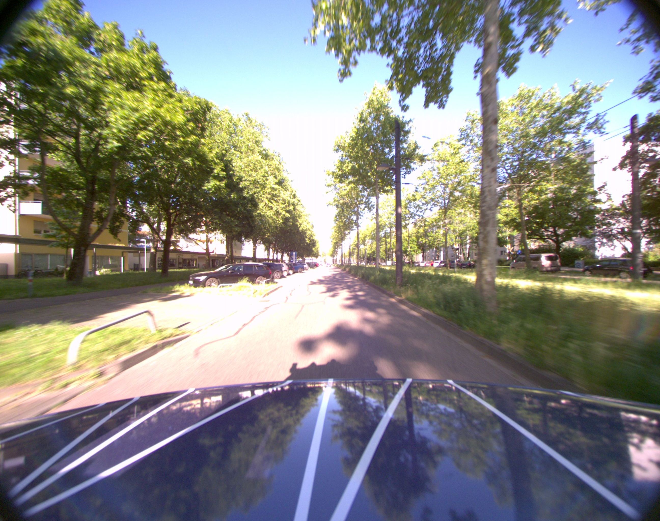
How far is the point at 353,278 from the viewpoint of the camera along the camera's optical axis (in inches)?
822

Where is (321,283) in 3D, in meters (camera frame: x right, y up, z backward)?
(-0.77, -1.55, -17.78)

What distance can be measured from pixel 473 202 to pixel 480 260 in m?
26.4

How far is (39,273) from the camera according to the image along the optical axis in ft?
73.2

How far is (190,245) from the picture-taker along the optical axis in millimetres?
68582

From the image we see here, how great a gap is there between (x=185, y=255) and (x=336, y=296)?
4339 centimetres

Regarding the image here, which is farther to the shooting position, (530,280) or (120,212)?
(120,212)

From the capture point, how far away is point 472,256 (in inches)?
2714

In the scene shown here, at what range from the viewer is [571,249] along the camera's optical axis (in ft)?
118

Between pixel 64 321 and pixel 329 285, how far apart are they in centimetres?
1214

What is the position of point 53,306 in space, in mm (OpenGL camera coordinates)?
(-9253, -1452, -7720)

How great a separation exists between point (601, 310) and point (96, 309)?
1279 centimetres

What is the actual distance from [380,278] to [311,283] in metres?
6.90

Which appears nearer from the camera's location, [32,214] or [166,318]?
[166,318]

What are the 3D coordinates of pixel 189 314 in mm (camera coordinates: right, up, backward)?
(-4519, -1623, -7402)

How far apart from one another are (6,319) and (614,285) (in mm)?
22330

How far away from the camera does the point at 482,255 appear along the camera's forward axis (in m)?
5.21

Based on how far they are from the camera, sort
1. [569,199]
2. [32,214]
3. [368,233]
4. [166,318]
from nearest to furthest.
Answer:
[166,318] < [32,214] < [569,199] < [368,233]

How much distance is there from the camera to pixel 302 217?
3837 centimetres

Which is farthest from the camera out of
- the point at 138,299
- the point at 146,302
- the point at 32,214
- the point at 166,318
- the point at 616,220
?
the point at 616,220

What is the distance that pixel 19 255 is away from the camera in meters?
21.3

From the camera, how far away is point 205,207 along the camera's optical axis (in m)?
16.3

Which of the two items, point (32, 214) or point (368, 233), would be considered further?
point (368, 233)
